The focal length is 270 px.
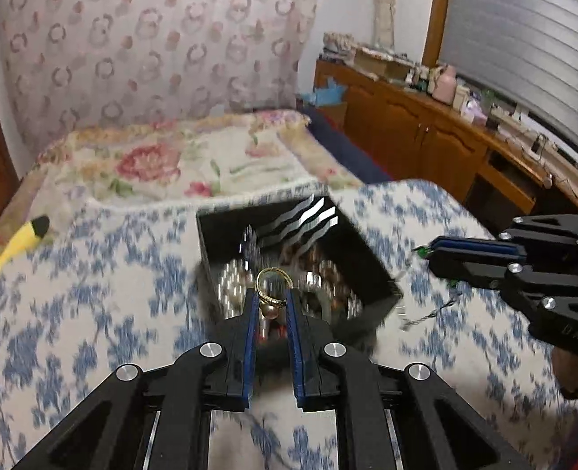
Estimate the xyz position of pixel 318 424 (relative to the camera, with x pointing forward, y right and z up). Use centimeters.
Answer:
(16.3, 2.3, -13.6)

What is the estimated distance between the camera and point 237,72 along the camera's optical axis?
1721mm

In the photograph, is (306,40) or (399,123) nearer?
(399,123)

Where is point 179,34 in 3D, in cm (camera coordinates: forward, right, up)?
(135.2, -70.6, 133.5)

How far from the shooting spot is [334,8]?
1629 mm

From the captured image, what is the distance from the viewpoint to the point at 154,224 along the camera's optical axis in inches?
11.14

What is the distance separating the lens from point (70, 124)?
1.34 m

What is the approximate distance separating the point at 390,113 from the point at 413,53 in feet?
2.21

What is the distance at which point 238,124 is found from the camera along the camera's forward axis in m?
1.20

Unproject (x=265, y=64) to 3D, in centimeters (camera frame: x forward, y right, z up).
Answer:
(175.2, -16.1, 127.0)

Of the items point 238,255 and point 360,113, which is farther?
point 360,113

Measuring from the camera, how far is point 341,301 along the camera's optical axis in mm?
225

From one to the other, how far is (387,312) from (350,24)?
246.1 centimetres

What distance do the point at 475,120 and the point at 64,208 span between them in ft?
5.95

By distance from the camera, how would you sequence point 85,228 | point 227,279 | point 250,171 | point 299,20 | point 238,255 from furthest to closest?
point 299,20 → point 250,171 → point 85,228 → point 238,255 → point 227,279

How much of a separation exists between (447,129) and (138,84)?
1920 millimetres

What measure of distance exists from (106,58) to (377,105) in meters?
1.81

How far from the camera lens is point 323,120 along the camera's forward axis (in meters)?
1.32

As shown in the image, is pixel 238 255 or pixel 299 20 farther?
pixel 299 20

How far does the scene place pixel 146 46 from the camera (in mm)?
1296

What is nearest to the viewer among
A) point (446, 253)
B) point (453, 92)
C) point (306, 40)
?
point (446, 253)

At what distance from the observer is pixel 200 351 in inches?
3.03

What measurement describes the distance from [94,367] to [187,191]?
2.256 feet
